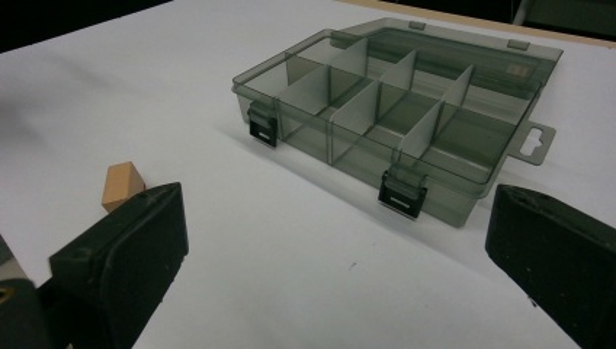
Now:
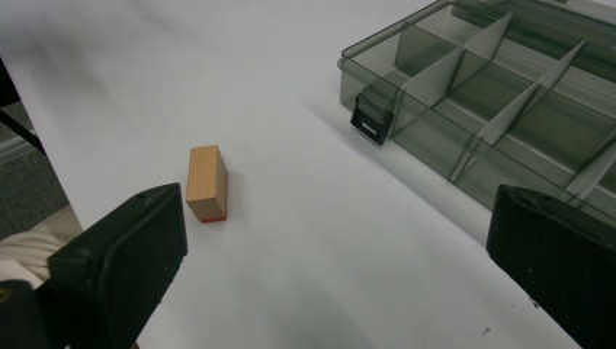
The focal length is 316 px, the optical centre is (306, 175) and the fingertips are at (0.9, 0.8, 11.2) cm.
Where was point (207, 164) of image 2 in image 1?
[121, 177]
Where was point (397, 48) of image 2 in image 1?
[286, 74]
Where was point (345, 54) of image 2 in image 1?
[236, 81]
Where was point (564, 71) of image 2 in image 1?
[412, 74]
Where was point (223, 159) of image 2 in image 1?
[139, 173]
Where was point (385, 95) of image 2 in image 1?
[266, 105]
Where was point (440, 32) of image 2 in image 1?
[324, 60]
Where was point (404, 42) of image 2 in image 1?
[291, 69]
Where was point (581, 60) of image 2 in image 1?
[424, 65]
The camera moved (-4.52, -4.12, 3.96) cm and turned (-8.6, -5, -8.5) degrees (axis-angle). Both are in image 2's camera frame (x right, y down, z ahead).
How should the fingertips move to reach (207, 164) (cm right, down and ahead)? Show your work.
Same point in image 1: (121, 177)
Lens distortion: small
Corrected for the turn = (121, 177) rotated by (8.6, 5, 8.5) degrees = (159, 106)
Shift in y = 106 − 164 = -58 px
Pixels from centre = 106 − 175 = -69 px
Depth = (focal length × move down − pixels from centre × move ahead) ÷ shift = (316 × (-4.12) − (-69) × 3.96) ÷ (-58) = (-1301.92 − (-273.24)) ÷ (-58) = -1028.68 ÷ (-58) = 17.7 cm
Right of the camera = (x − centre x) × depth ÷ focal length = (207 − 306) × 17.7 ÷ 316 = -5.5 cm
Down from the camera = (y − centre y) × depth ÷ focal length = (164 − 175) × 17.7 ÷ 316 = -0.6 cm
Offset = (right, down, depth) − fingertips = (-5.5, -0.6, 17.7) − (0.9, 0.8, 11.2) = (-6.4, -1.4, 6.5) cm
Between the fingers? no
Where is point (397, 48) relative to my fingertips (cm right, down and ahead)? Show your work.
Same point in image 1: (286, 74)
Lens distortion: small
Corrected for the turn = (286, 74) rotated by (8.6, 5, 8.5) degrees = (333, 19)
Shift in x = 333 − 397 = -64 px
Pixels from centre = 333 − 306 = 27 px
Depth = (focal length × move right − pixels from centre × move ahead) ÷ shift = (316 × (-4.52) − 27 × 3.96) ÷ (-64) = (-1428.32 − 106.92) ÷ (-64) = -1535.24 ÷ (-64) = 24.0 cm
Right of the camera = (x − centre x) × depth ÷ focal length = (397 − 306) × 24.0 ÷ 316 = 6.9 cm
Down from the camera = (y − centre y) × depth ÷ focal length = (48 − 175) × 24.0 ÷ 316 = -9.6 cm
Offset = (right, down, depth) − fingertips = (6.9, -9.6, 24.0) − (0.9, 0.8, 11.2) = (6.0, -10.4, 12.8) cm
Between the fingers? no
